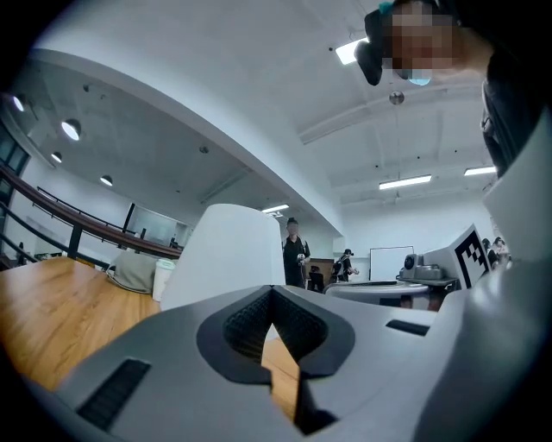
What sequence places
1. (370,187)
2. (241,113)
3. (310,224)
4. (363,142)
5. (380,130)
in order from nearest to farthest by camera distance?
(241,113)
(380,130)
(363,142)
(370,187)
(310,224)

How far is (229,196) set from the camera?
11.119 feet

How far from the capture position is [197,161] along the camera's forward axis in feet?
7.343

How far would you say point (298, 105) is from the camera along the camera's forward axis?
1.619 m

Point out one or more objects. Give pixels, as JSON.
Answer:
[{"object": "shade", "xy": [225, 251]}]

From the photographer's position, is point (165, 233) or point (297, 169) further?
point (165, 233)

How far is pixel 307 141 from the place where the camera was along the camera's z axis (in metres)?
2.060

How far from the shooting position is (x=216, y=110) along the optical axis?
982 millimetres

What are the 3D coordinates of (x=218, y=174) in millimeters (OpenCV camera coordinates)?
(-1257, -1025, 2628)

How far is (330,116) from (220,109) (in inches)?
65.90

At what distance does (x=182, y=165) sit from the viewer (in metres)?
2.318

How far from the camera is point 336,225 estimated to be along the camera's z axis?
3.183m

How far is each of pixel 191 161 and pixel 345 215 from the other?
4.294m

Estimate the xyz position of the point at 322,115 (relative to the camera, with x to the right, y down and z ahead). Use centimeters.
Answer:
(74.1, -171.2, 168.8)

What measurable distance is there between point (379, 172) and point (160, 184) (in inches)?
214.75

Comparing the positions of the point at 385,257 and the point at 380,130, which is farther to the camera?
the point at 385,257

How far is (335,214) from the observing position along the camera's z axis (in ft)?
10.050

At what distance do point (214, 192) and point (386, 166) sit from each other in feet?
13.306
